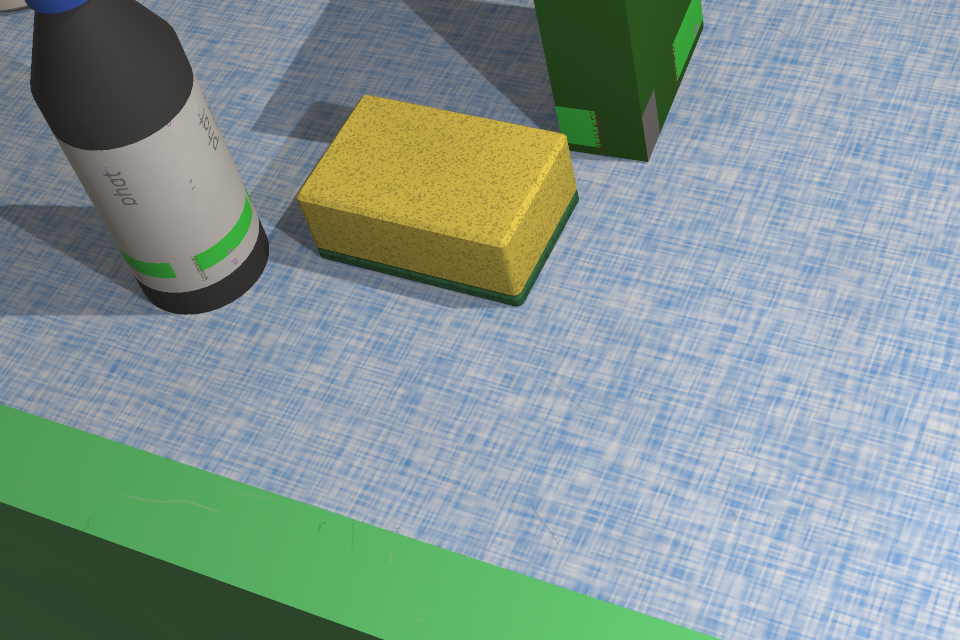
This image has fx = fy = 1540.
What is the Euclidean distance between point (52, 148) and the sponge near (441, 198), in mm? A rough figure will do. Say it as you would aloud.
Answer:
two hundred twenty-seven millimetres
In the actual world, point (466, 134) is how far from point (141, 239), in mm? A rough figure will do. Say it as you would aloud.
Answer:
one hundred thirty-seven millimetres
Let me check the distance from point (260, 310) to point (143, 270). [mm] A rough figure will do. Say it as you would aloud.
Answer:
fifty millimetres
